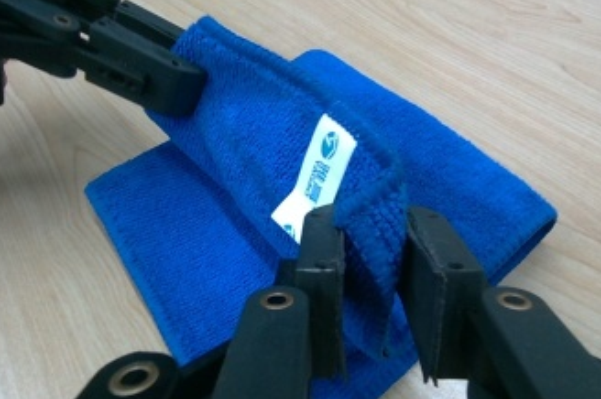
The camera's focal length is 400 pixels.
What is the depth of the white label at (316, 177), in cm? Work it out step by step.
Physical size ≈ 3.1 cm
Edges: (290, 232), (341, 129)
Apparent size = √((341 − 290)² + (232 − 129)²) = 115 px
Depth = focal length × physical size ÷ apparent size = 400 × 3.1 ÷ 115 = 10.8 cm
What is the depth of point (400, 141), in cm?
16.4
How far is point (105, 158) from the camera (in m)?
0.22
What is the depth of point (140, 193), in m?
0.18
